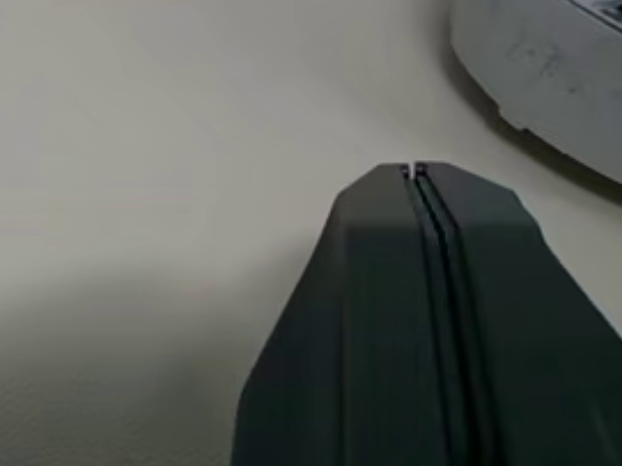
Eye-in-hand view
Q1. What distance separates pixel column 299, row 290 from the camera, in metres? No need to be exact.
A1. Around 0.08 metres.

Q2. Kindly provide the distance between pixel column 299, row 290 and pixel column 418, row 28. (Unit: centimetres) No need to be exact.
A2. Around 13 centimetres.

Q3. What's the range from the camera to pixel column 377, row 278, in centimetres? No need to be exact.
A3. Around 7 centimetres.

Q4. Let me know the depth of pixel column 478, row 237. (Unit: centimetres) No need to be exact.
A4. Around 8 centimetres.

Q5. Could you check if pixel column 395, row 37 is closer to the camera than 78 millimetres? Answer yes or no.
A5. No.

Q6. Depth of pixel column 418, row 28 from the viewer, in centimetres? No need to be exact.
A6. Around 20 centimetres.

